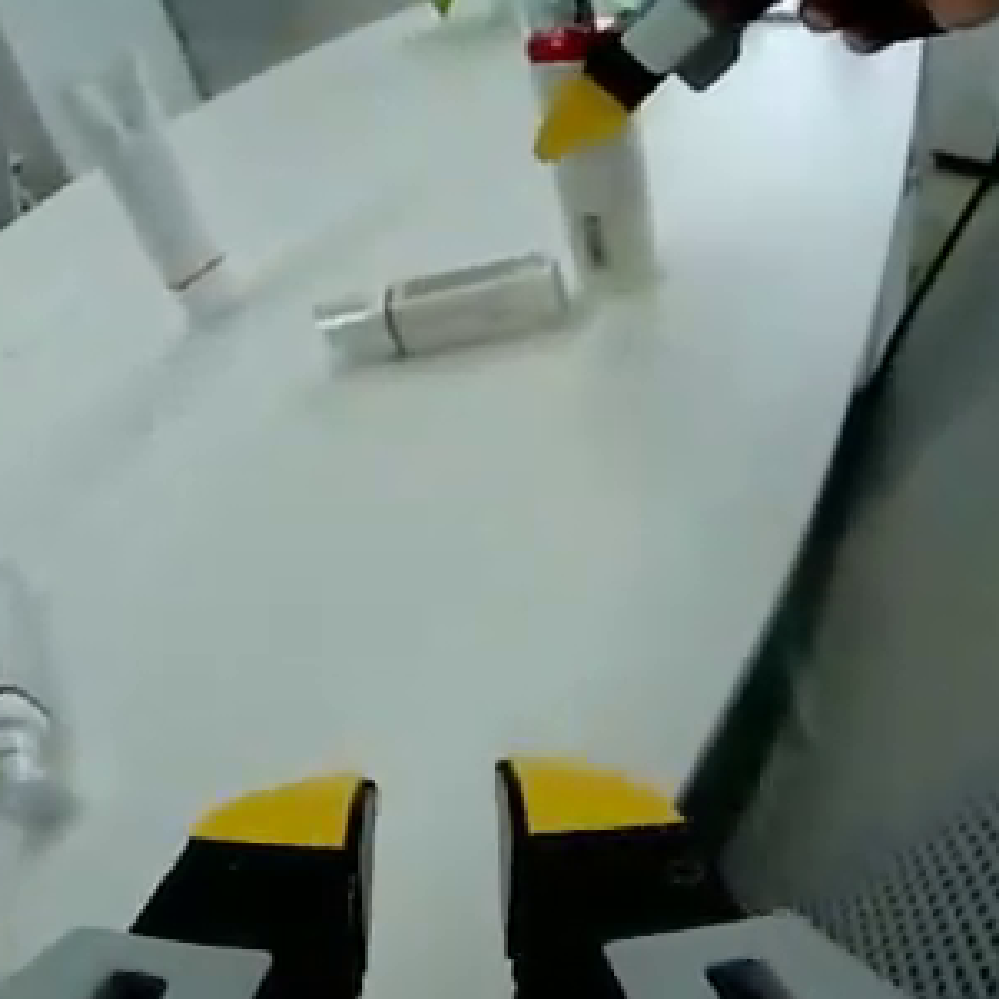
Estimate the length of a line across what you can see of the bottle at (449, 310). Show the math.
Actual size ≈ 11.5 cm
Endpoints: (325, 337), (562, 286)
Apparent size = √((562 − 325)² + (337 − 286)²) = 242 px
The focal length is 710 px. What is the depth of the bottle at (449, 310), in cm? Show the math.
Distance = focal length × actual size / apparent size = 710 × 11.5 / 242 = 33.7 cm
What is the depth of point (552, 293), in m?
0.309
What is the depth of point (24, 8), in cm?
202.4
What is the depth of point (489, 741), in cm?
18.9
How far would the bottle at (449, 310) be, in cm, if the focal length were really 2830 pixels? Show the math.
Distance = focal length × actual size / apparent size = 2830 × 11.5 / 242 = 134.5 cm
